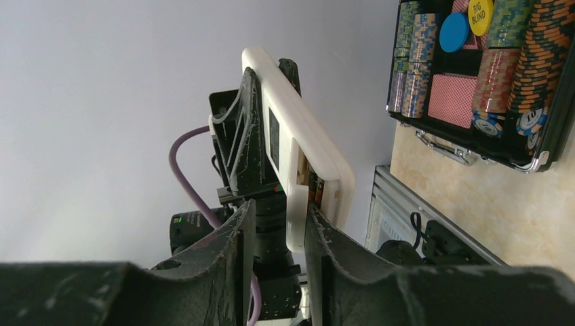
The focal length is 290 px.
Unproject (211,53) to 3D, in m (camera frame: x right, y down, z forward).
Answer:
(-0.139, -0.202, 0.530)

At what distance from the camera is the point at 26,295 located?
0.104 feet

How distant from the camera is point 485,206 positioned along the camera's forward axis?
0.39 m

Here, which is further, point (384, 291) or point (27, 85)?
point (27, 85)

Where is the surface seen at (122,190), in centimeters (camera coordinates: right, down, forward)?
(-33.9, 5.2, 59.7)

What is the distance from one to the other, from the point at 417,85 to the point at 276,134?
38.1 centimetres

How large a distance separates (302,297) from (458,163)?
0.30m

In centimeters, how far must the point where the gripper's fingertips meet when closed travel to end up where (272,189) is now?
7.0

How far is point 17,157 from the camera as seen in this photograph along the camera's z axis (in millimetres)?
535

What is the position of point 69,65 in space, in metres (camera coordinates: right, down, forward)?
(-0.372, -0.169, 0.494)

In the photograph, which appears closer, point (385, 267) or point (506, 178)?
point (385, 267)

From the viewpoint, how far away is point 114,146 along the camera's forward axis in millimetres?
560

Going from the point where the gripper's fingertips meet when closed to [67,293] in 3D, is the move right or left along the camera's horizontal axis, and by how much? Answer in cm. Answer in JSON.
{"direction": "left", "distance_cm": 2.0}

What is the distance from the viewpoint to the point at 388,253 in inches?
15.56

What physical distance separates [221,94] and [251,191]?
0.470 feet

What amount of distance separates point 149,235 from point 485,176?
2.109 feet

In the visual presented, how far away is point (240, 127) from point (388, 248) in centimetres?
30.2

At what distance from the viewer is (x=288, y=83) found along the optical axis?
161 millimetres

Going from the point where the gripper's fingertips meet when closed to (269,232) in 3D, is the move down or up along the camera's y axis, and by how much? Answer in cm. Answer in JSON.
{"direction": "down", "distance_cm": 4.2}

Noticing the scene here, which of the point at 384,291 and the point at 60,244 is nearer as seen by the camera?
the point at 384,291

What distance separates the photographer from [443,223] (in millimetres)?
469

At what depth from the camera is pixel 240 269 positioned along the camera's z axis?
84mm

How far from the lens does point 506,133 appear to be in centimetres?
32.9

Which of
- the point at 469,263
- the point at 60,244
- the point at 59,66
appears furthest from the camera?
the point at 60,244

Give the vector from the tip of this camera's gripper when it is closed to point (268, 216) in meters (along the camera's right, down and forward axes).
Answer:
(-0.013, 0.025, 0.110)

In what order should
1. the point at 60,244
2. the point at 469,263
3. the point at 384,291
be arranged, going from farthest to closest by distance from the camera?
the point at 60,244
the point at 469,263
the point at 384,291

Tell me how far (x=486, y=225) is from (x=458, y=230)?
5.3 cm
